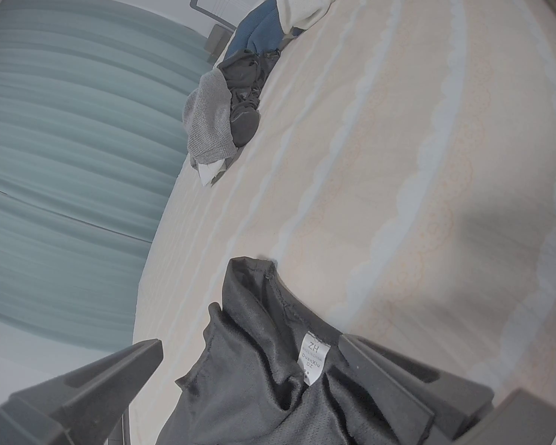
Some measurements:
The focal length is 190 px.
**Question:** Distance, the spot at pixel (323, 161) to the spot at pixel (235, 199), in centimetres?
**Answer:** 14.3

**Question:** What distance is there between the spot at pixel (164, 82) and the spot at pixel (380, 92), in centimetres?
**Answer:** 159.2

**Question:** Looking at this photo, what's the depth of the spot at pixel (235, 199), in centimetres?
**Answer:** 26.4

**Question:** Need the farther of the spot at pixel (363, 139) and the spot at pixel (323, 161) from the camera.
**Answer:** spot at pixel (323, 161)

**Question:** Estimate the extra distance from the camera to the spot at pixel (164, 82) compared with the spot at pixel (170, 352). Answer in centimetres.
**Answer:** 81.6

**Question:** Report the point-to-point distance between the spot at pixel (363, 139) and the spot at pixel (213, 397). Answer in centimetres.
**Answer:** 25.3

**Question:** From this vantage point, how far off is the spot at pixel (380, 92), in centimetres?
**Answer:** 13.3

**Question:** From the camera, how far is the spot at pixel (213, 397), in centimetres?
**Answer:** 13.2

